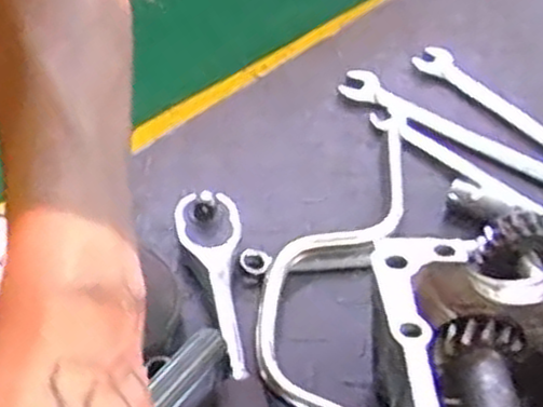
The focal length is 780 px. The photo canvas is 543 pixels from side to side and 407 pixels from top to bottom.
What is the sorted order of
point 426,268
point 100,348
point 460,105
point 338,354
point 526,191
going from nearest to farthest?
point 100,348
point 426,268
point 338,354
point 526,191
point 460,105

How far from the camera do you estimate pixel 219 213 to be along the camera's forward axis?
498mm

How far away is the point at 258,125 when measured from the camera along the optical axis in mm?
596

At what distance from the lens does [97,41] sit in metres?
0.294

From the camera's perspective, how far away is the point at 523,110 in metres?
0.614

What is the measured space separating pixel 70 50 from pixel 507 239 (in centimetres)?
27.3

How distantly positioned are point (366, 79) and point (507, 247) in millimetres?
217

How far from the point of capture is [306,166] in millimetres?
567

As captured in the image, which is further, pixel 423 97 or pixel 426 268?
pixel 423 97

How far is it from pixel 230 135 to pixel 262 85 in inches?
2.41

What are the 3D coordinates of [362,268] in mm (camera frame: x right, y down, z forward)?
(55, 41, 502)

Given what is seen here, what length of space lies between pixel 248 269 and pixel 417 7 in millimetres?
329

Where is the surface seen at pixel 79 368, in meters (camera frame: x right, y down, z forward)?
(-0.060, 0.051, 0.236)

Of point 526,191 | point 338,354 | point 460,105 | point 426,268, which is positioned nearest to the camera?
point 426,268

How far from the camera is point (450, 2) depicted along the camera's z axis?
27.62 inches

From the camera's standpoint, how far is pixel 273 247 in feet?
1.658

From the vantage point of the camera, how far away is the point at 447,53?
654 mm

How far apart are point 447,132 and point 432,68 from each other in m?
0.075

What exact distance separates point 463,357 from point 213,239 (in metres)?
0.169

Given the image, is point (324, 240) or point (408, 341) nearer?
point (408, 341)

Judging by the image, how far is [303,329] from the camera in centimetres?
47.0

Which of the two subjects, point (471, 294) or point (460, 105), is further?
point (460, 105)

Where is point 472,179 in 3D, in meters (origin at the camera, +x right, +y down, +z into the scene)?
(0.132, -0.015, 0.554)
